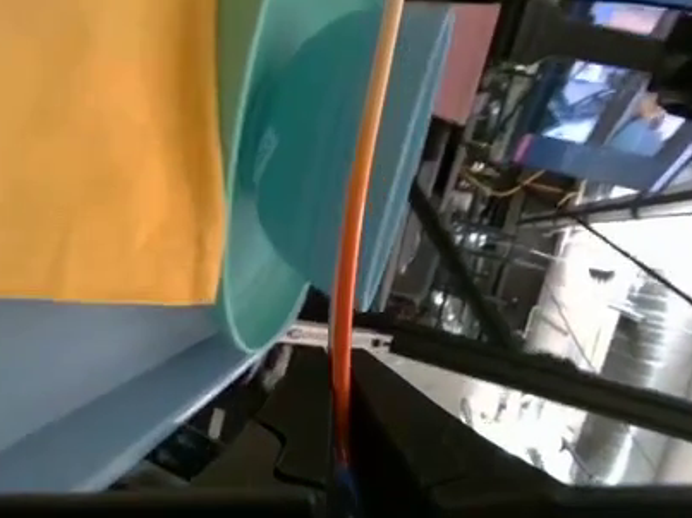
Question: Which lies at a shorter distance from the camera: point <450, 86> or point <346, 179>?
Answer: In this photo, of point <450, 86> and point <346, 179>, the one closer to the camera is point <346, 179>.

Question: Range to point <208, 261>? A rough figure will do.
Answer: Looking through the camera, point <208, 261> is about 17 cm away.

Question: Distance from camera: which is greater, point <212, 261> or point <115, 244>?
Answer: Looking at point <212, 261> and point <115, 244>, the one further back is point <212, 261>.

